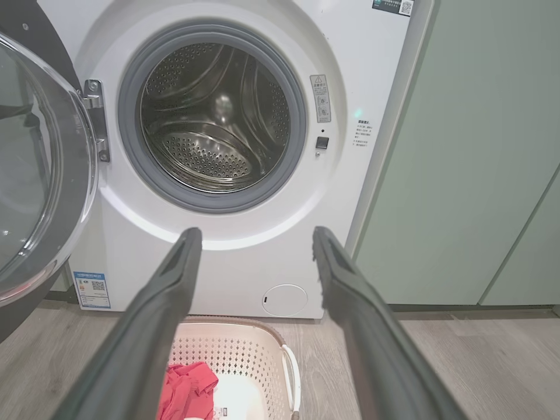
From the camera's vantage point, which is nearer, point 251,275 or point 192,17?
point 192,17

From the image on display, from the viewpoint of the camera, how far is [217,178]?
555 millimetres

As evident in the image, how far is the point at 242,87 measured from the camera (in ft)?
1.59

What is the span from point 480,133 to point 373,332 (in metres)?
0.64

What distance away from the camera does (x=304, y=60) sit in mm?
469

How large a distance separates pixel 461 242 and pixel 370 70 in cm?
47.0

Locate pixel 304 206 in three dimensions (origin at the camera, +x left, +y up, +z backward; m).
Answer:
(-0.050, 0.009, -0.599)

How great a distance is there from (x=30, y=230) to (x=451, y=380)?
2.879 ft

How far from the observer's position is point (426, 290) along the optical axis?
0.76 metres

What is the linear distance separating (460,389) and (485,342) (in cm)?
21.4

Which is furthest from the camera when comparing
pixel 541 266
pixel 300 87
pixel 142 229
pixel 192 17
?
pixel 541 266

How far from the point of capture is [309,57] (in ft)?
1.54

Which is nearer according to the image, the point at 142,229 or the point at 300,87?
the point at 300,87

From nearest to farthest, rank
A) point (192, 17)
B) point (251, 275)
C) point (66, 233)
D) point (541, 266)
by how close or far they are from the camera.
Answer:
point (66, 233) → point (192, 17) → point (251, 275) → point (541, 266)

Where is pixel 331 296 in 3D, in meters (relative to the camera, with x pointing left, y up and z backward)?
(-0.015, -0.026, -0.087)

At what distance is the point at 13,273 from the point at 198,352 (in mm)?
368

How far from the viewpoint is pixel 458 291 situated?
0.78m

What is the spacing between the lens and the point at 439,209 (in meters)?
0.64

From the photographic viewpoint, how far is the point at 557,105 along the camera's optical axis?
22.07 inches

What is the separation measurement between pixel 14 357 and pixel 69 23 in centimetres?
66.5

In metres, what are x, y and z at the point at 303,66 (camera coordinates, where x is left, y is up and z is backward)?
(-0.039, 0.239, -0.474)

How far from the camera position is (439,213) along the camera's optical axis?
643 mm

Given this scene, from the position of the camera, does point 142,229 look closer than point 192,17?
No
